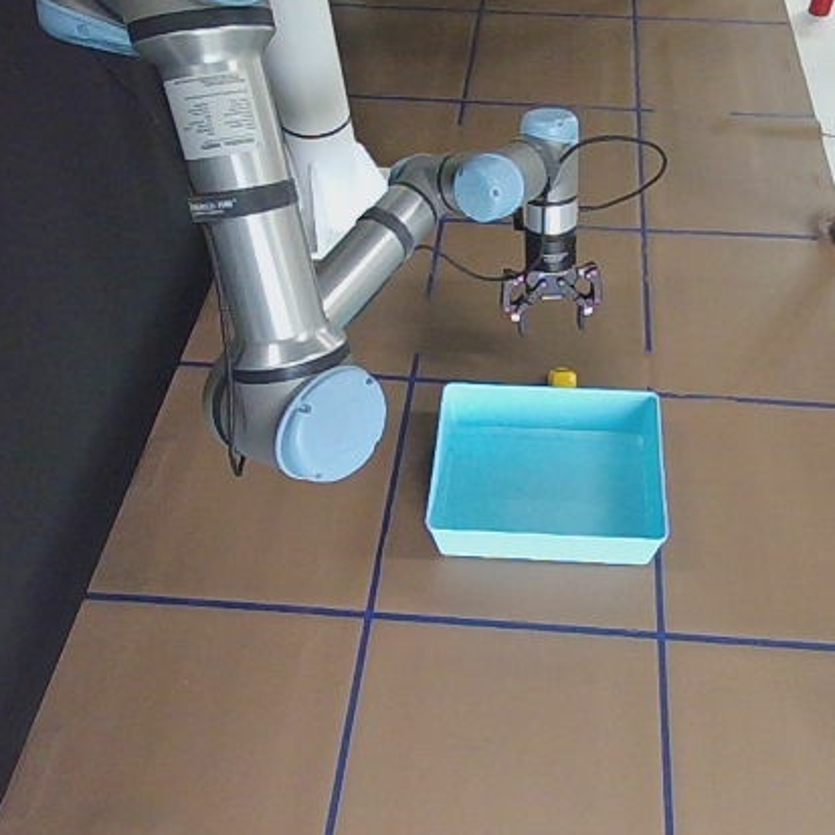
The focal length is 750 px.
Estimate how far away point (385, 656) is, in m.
0.992
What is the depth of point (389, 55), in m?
1.821
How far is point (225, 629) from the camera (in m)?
1.010
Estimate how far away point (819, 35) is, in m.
2.074
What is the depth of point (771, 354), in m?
1.291
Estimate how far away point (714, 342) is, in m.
1.303
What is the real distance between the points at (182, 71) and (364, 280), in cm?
33.7
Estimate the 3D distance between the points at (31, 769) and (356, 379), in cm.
67.6
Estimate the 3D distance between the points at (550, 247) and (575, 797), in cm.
69.6
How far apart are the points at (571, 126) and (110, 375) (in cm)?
85.1
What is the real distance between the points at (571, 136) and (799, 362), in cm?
59.2
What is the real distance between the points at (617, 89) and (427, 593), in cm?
127.7
